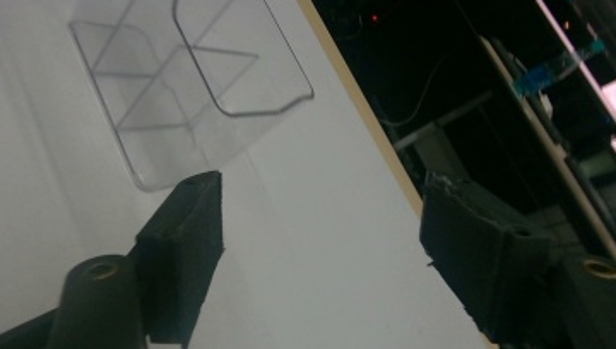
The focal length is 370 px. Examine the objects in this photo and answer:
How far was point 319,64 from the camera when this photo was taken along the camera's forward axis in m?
0.472

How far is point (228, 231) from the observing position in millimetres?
248

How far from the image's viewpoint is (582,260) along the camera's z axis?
0.065 m

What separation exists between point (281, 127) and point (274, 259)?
0.134 meters

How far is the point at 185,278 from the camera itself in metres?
0.070

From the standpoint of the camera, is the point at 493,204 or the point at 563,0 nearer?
the point at 493,204

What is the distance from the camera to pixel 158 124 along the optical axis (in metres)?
0.246

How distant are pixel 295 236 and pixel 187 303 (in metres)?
0.224

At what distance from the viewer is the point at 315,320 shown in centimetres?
26.9

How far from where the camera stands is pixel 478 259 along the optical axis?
0.252 ft

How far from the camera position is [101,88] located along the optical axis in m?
0.227

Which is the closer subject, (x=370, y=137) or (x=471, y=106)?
(x=370, y=137)

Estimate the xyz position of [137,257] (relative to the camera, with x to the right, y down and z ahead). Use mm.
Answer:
(-32, 15, 67)

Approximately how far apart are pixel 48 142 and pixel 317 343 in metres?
0.210

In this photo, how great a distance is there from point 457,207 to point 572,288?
2.7cm

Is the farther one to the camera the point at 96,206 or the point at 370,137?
the point at 370,137

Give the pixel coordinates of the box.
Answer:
(183, 81)

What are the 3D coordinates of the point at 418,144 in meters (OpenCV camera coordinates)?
(0.568, -0.155, 1.961)
